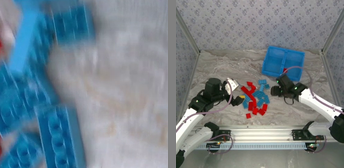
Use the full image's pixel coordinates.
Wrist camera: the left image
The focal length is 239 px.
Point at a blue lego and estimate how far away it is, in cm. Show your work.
Position in the image: (60, 140)
Opposite edges: (42, 148), (81, 140)
Span in the image = √((81 − 42)² + (148 − 140)²) = 40 px
Physical span ≈ 3.6 cm
Distance from the camera = focal length × physical span / span in the image = 239 × 3.6 / 40 = 21.5 cm
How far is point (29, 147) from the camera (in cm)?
22.5
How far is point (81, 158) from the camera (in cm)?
21.4
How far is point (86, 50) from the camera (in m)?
0.23
